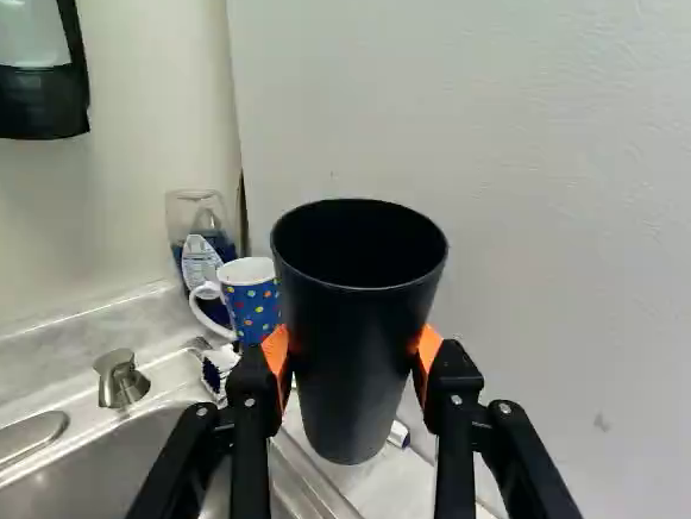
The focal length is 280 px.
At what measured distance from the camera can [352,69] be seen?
263 mm

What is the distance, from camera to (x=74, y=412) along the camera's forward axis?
336mm

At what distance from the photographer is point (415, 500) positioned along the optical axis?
266 millimetres

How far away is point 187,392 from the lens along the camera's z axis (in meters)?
0.375

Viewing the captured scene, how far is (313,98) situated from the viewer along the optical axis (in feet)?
0.999

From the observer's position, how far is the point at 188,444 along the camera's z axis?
10.1cm

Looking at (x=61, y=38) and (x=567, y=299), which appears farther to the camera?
(x=61, y=38)

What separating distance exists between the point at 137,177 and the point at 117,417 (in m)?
0.314

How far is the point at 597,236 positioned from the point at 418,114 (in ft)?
0.495

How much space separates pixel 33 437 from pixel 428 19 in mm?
558

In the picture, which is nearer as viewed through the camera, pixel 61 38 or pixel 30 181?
pixel 61 38

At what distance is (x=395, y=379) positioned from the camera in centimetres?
13.9

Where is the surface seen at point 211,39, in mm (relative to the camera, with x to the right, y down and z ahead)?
(-186, -304, 413)

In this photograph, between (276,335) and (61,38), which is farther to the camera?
(61,38)

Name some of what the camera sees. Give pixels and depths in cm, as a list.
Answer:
- black cup (358,339): 11.5 cm

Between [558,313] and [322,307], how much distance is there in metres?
0.176

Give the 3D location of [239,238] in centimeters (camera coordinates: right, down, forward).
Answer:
(-17.8, -3.4, 48.5)

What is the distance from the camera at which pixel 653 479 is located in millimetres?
169
